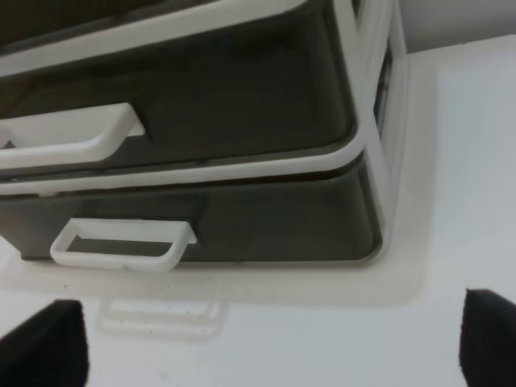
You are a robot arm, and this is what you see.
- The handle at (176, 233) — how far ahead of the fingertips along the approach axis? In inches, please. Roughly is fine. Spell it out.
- Eight inches.
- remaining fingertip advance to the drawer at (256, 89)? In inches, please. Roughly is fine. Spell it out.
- Six inches.
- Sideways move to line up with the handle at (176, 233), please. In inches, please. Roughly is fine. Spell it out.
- Left two inches.
